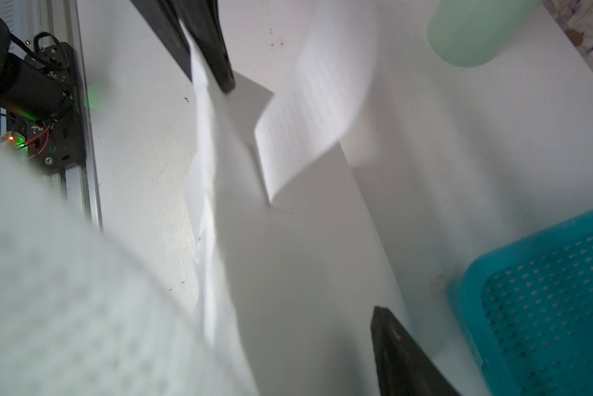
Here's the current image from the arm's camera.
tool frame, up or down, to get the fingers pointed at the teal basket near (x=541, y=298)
down

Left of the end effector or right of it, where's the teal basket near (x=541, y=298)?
right

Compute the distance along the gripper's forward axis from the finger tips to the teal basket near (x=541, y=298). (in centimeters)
12.1

